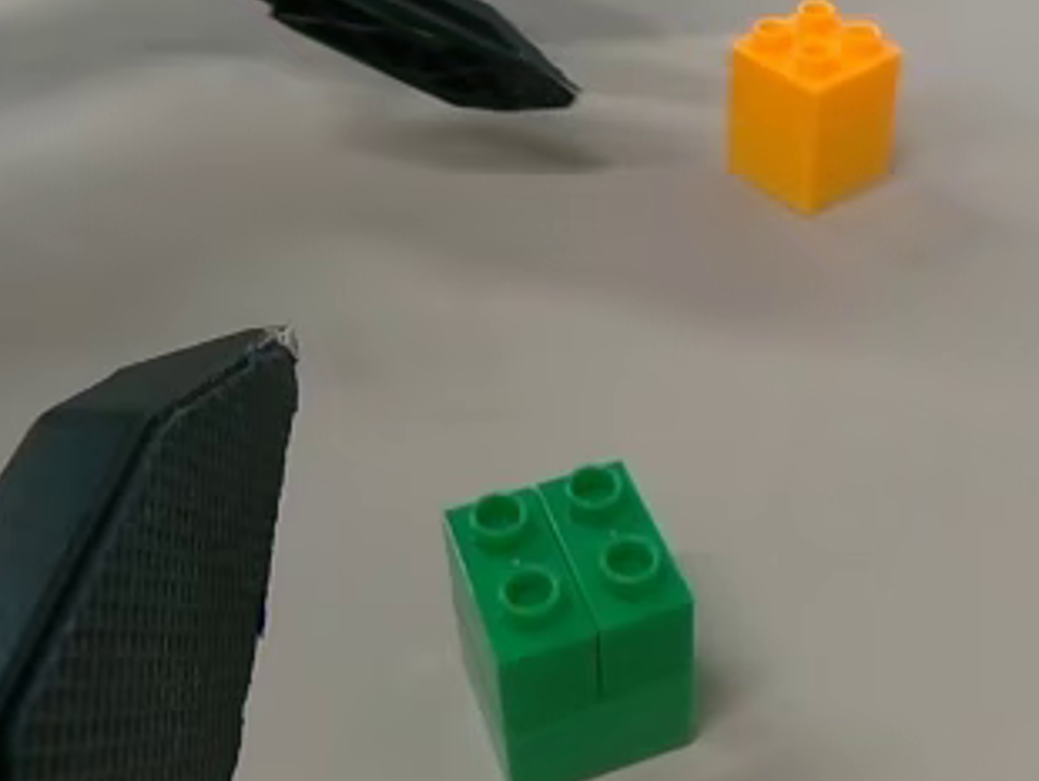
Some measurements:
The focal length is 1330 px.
Question: Before the grasp: does the yellow-orange cube fit within a 0.8 inches grip aperture?
a) No b) Yes
Answer: a

Question: Find the distance between the yellow-orange cube and the camera.
a) 34.7 inches b) 24.5 inches c) 12.2 inches d) 17.3 inches
Answer: c

